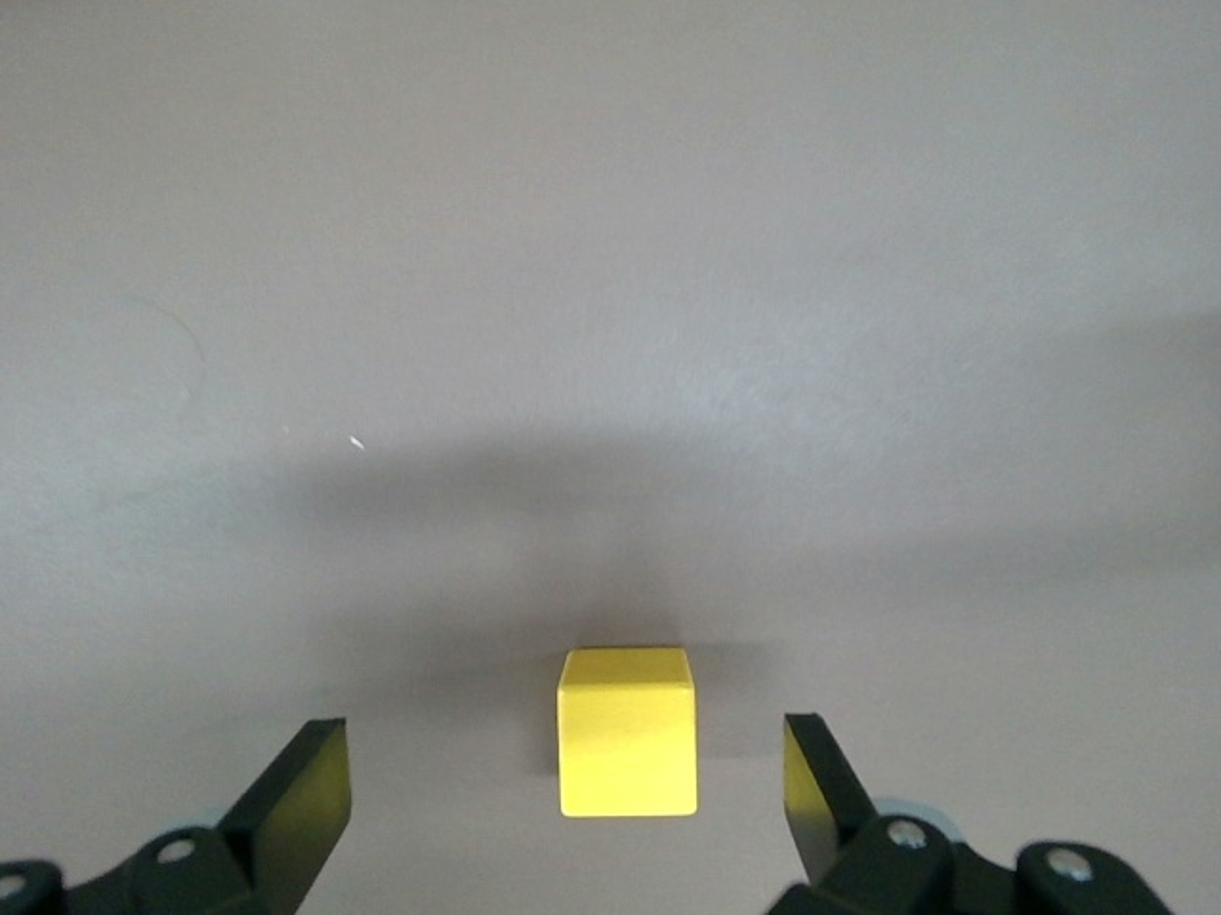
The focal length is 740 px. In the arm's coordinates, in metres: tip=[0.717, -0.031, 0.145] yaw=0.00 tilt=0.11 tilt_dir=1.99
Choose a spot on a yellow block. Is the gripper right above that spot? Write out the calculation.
Yellow block: pixel (624, 700)
Going straight down, the gripper lands at: (601, 599)
Error right in the image ≈ 0.010 m
Error up in the image ≈ -0.025 m
Image right, in the arm's axes = (cos(yaw), sin(yaw)) = (cos(0.00), sin(0.00)) = (1.000, 0.000)
Image up, in the arm's axes = (-sin(yaw), cos(yaw)) = (0.000, 1.000)
Move = error right × image right + error up × image up = 0.010 × (1.000, 0.000) + (-0.025) × (0.000, 1.000) = (0.010, -0.025) m
Target = tip + move = (0.717, -0.031) + (0.010, -0.025) = (0.727, -0.056) m
Length of the move = √(0.010² + (-0.025)²) = 0.027 m
Lined up (within 0.02 m)? 0.027 ≥ 0.02, so no
